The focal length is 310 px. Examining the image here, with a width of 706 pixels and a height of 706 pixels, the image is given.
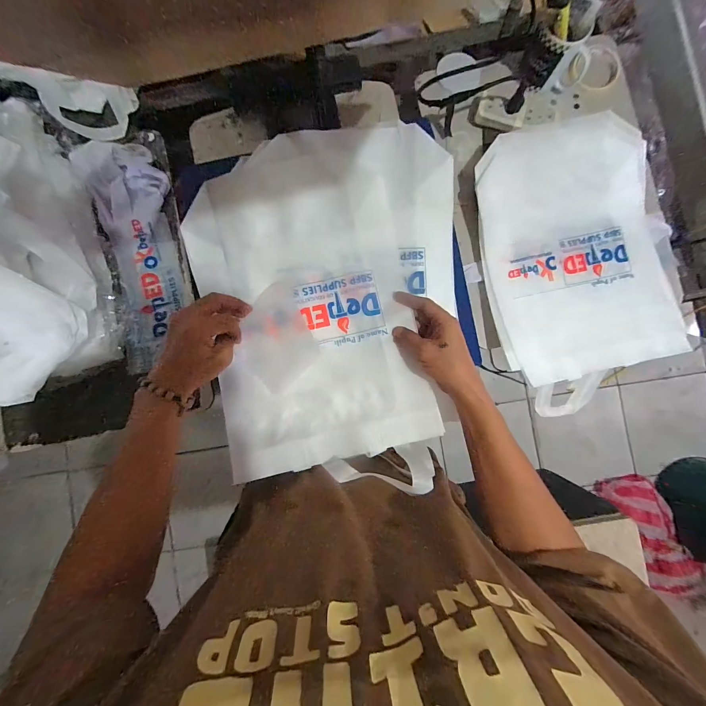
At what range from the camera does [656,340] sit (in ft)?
1.78

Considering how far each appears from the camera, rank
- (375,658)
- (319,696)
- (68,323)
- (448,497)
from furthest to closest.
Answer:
(68,323) > (448,497) > (375,658) > (319,696)

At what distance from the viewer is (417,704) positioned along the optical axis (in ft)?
0.55

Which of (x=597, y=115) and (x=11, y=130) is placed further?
(x=597, y=115)

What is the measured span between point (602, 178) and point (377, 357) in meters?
0.52

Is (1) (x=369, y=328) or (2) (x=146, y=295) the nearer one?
(1) (x=369, y=328)

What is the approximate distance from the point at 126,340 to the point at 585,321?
2.679ft

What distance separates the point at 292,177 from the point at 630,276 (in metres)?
0.59

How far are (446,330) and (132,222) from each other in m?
0.59

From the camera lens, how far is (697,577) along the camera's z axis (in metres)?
1.03

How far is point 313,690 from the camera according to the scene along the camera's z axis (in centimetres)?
17.5

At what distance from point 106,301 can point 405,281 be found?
1.667 ft

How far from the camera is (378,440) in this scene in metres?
0.43

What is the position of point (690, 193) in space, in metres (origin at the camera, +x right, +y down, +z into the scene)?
(0.740, -0.348, 0.688)

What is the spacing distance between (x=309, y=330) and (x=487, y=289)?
33.9cm

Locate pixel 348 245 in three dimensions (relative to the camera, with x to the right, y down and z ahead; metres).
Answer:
(-0.006, -0.154, 0.448)

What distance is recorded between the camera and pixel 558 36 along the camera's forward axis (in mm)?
506

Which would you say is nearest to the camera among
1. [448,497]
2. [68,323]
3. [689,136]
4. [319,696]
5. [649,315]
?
[319,696]

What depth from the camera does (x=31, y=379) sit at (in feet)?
1.35

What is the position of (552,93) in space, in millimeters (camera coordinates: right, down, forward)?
(376, -490, 594)

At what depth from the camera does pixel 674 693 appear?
21.1cm

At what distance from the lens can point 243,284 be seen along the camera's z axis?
1.449ft

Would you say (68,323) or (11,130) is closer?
(68,323)
